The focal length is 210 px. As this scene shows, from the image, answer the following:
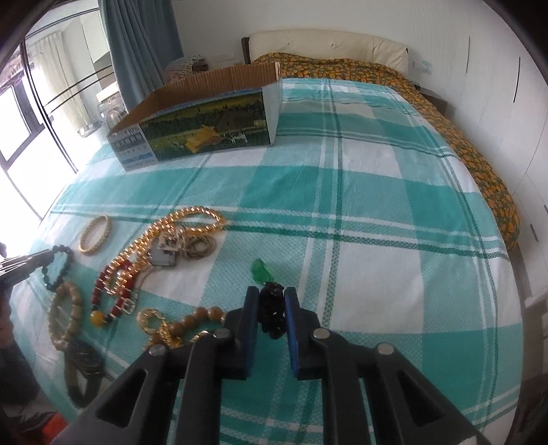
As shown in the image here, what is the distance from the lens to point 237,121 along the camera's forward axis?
0.239 metres

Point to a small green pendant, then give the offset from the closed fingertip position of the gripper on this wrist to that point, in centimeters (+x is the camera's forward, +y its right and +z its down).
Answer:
[261, 269], offset (2.9, -0.8, -1.1)

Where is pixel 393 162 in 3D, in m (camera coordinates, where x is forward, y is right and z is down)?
(0.227, 0.159, -0.096)

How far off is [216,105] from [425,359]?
13.01 inches

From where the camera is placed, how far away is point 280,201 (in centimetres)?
20.7

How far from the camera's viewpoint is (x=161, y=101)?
0.343 metres

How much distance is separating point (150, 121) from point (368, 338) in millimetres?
345

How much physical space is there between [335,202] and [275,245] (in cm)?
7.5

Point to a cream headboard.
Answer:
[329, 43]

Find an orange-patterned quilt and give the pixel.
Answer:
(462, 137)

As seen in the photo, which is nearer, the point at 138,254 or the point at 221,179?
the point at 138,254

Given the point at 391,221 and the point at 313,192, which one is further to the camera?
the point at 313,192

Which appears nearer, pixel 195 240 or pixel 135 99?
pixel 195 240

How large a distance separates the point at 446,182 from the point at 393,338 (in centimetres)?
21.5

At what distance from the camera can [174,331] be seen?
133mm

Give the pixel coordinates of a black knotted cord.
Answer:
(272, 313)

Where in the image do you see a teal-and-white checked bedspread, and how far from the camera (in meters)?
(360, 212), 0.187 meters

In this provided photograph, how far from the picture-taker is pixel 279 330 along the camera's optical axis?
0.360 ft

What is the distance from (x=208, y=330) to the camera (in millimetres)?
139

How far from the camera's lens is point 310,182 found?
8.58 inches

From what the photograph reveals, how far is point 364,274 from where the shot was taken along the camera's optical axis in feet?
0.498

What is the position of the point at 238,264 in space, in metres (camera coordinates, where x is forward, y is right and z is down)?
(0.172, -0.027, 0.023)
